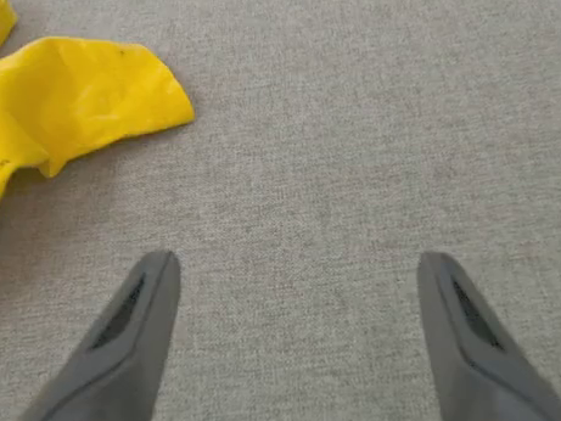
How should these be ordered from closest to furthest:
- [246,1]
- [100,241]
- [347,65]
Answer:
[100,241], [347,65], [246,1]

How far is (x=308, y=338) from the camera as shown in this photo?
0.539 feet

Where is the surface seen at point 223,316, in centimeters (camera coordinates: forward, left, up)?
(17.3, 1.6, -3.0)

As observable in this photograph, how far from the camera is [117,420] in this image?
8.0cm

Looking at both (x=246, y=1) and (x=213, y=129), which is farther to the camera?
(x=246, y=1)

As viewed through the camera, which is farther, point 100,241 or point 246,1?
point 246,1

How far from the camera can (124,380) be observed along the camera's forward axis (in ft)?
0.26

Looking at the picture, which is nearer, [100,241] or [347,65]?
[100,241]

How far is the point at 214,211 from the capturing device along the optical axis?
194 millimetres

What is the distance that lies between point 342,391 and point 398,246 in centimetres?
4.4

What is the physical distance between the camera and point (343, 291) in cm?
17.0

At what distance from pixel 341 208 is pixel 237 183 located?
3.6 centimetres

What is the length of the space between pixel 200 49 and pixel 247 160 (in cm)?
7.0

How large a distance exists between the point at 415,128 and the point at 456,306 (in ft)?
0.38

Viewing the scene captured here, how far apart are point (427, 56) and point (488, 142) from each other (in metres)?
0.05

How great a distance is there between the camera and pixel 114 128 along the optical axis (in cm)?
21.0

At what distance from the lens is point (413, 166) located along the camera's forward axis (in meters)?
0.19

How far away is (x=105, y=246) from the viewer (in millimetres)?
193

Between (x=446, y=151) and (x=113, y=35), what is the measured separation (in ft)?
0.52

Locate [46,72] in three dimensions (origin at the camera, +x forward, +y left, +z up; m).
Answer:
(0.208, 0.081, 0.048)

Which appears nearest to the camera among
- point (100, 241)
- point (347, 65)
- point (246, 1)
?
point (100, 241)

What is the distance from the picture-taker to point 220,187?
0.20 meters

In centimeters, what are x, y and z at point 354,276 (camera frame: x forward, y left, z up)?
(17.2, -2.1, -1.9)
